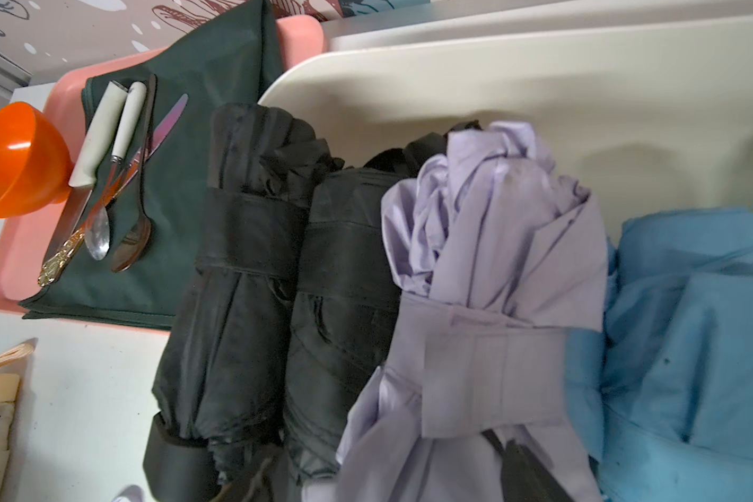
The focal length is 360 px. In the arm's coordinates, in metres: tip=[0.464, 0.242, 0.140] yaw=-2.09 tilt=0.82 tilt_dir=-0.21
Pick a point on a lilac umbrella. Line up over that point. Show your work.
Lilac umbrella: pixel (487, 303)
Going straight down, the gripper lands at: (405, 454)
Gap right in the picture ≈ 0.025 m
Gap up in the picture ≈ 0.042 m
Picture right, in the arm's axes = (cos(yaw), sin(yaw)) = (cos(-2.09), sin(-2.09)) = (-0.496, -0.868)
Picture up, in the arm's axes = (-sin(yaw), cos(yaw)) = (0.868, -0.496)
Move = gap right × picture right + gap up × picture up = 0.025 × (-0.496, -0.868) + 0.042 × (0.868, -0.496) = (0.024, -0.043) m
New position = tip + move = (0.464, 0.242) + (0.024, -0.043) = (0.488, 0.199) m
Length of the move = √(0.024² + (-0.043)²) = 0.049 m
Lined up before moving (within 0.02 m)? 0.049 ≥ 0.02, so no
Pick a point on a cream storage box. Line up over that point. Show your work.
Cream storage box: pixel (540, 81)
Going straight down, the gripper lands at: (405, 454)
Gap right in the picture ≈ 0.058 m
Gap up in the picture ≈ 0.161 m
Picture right, in the arm's axes = (cos(yaw), sin(yaw)) = (cos(-2.09), sin(-2.09)) = (-0.496, -0.868)
Picture up, in the arm's axes = (-sin(yaw), cos(yaw)) = (0.868, -0.496)
Move = gap right × picture right + gap up × picture up = 0.058 × (-0.496, -0.868) + 0.161 × (0.868, -0.496) = (0.111, -0.130) m
New position = tip + move = (0.464, 0.242) + (0.111, -0.130) = (0.575, 0.112) m
Length of the move = √(0.111² + (-0.130)²) = 0.171 m
Lined up before moving (within 0.02 m)? 0.171 ≥ 0.02, so no
